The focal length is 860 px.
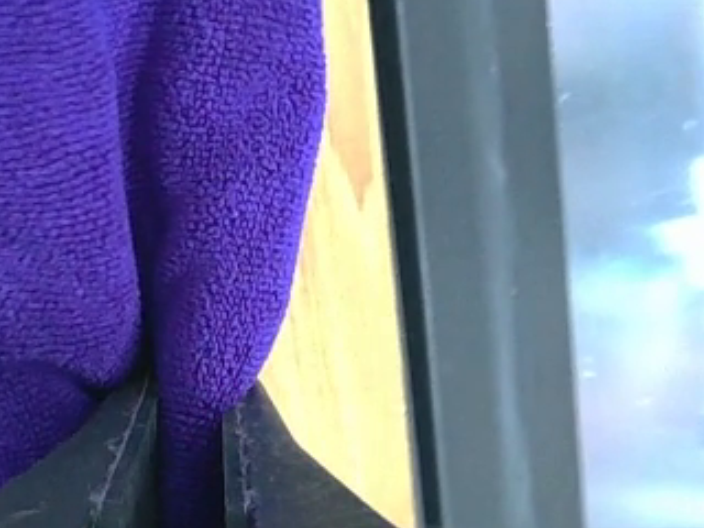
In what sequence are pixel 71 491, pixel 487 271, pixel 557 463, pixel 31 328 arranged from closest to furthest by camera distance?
pixel 71 491 → pixel 31 328 → pixel 487 271 → pixel 557 463

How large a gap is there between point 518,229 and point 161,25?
236 mm

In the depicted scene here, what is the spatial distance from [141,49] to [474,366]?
0.205m

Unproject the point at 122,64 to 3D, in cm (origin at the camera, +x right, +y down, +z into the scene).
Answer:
(-3.2, -2.7, 11.6)

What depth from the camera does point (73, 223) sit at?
0.110 meters

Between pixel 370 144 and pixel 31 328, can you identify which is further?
pixel 370 144

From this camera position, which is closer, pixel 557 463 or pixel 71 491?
pixel 71 491

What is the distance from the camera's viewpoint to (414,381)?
265 mm

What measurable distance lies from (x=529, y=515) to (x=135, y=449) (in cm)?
26.1

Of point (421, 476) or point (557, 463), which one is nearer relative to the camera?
point (421, 476)

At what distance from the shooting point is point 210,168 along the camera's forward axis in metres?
0.119

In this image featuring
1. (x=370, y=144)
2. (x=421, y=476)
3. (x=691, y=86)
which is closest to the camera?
(x=370, y=144)

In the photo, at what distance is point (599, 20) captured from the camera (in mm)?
429

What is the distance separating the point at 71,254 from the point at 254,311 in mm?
27

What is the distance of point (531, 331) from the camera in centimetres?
34.4

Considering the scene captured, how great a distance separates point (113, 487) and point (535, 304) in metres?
0.274

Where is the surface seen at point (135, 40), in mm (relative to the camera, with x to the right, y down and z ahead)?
(-30, -31, 116)

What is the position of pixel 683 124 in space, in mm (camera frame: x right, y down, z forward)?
(207, -88, 583)

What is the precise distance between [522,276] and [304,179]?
0.221m

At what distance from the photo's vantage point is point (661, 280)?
20.74 inches

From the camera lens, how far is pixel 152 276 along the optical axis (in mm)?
123

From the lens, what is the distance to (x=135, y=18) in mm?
115

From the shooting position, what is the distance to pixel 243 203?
121 millimetres
